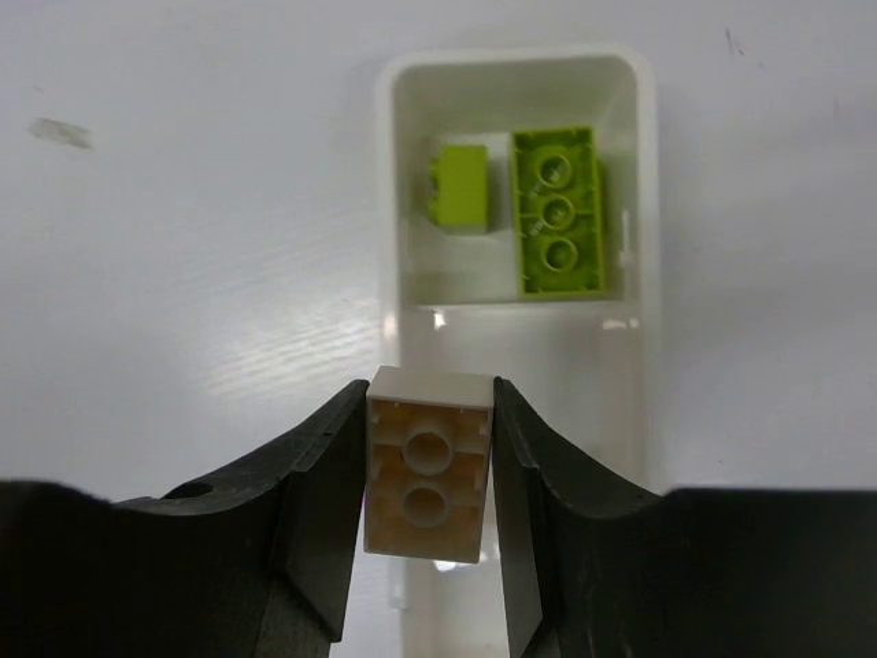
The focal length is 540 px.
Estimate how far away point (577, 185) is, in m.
0.209
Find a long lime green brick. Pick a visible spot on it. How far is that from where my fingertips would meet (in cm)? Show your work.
Where the fingertips would meet: pixel (429, 394), depth ≈ 14.9 cm
Long lime green brick: pixel (555, 174), depth ≈ 21.0 cm
Forward = object depth - fingertip depth = 21.0 - 14.9 = 6.1 cm
Right of the fingertips ≈ 4.7 cm
Down from the fingertips ≈ -7.8 cm
Distance = √(forward² + right² + down²) = √(6.1² + 4.7² + (-7.8)²) = 11.0 cm
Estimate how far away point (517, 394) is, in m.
0.131
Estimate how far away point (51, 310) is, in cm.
26.1
